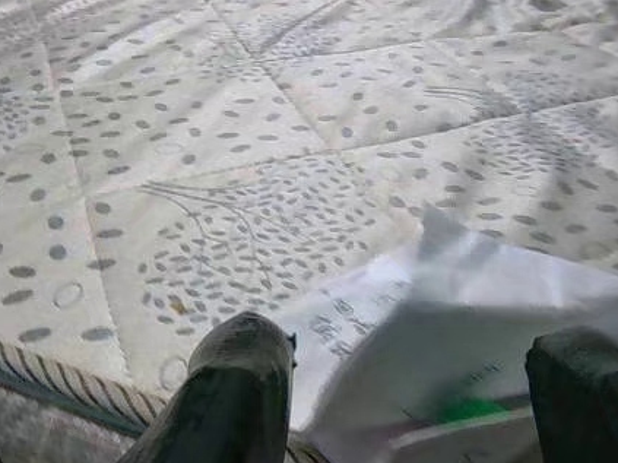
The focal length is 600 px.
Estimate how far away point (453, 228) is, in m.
0.130
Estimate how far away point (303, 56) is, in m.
0.322
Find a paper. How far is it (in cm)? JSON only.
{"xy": [431, 327], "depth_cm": 12.0}
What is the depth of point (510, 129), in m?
0.270
